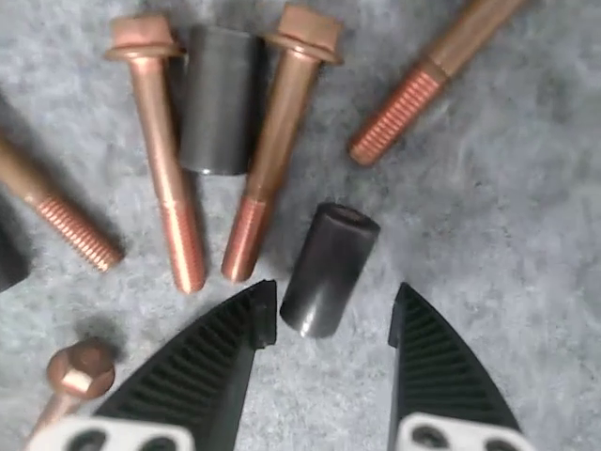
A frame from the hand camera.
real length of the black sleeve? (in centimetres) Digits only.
3.7
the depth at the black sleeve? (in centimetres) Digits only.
11.0
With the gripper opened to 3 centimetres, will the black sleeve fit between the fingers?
yes
